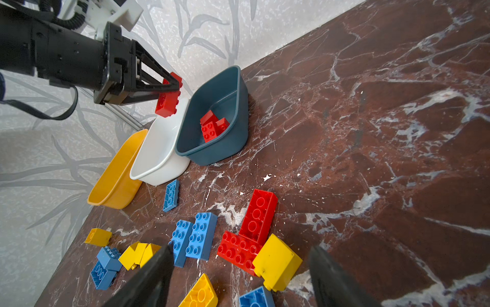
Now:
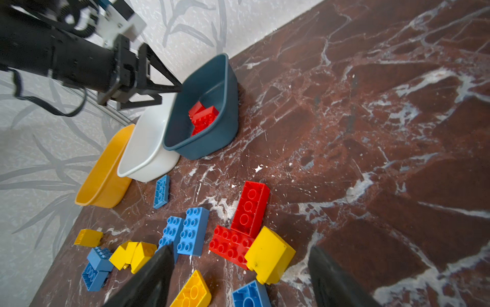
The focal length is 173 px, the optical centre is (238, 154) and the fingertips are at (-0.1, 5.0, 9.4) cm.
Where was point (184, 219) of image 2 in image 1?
[193, 223]
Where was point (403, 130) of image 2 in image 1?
[410, 147]
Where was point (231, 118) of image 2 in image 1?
[241, 127]
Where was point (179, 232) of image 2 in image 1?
[188, 235]
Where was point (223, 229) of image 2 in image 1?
[231, 235]
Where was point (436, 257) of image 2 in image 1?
[442, 273]
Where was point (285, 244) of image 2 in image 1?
[292, 252]
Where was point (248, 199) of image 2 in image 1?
[256, 207]
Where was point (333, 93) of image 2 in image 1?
[341, 108]
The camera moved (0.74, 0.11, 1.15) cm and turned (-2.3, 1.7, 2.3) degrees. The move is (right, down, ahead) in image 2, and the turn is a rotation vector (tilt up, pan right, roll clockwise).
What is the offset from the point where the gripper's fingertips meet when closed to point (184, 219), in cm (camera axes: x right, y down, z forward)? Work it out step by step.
Match in image 1: (193, 223)
Lens distortion: small
Corrected for the turn = (193, 223) rotated by (2.3, -1.7, -2.3) degrees = (191, 217)
Shift in x = 191 - 184 = 7 px, too small to triangulate
Depth ≈ 29.3 cm
Right of the camera ≈ -9.2 cm
Down from the camera ≈ 10.2 cm
From the fingertips = (right, down, depth) - fingertips = (-9.2, 10.2, 29.3) - (-0.1, 5.0, 9.4) = (-9.1, 5.2, 19.9) cm
Between the fingers? no
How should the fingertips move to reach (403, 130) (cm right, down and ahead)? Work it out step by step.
Match in image 1: (410, 147)
Lens distortion: small
Corrected for the turn = (410, 147) rotated by (2.3, -1.7, -2.3) degrees = (400, 134)
Shift in y = 134 - 130 = 4 px, too small to triangulate
Depth ≈ 19.2 cm
Right of the camera = (x - centre x) · depth / focal length = (403 - 238) · 19.2 / 173 = 18.3 cm
Down from the camera = (y - centre y) · depth / focal length = (130 - 154) · 19.2 / 173 = -2.7 cm
From the fingertips = (right, down, depth) - fingertips = (18.3, -2.7, 19.2) - (-0.1, 5.0, 9.4) = (18.4, -7.7, 9.8) cm
Between the fingers? no
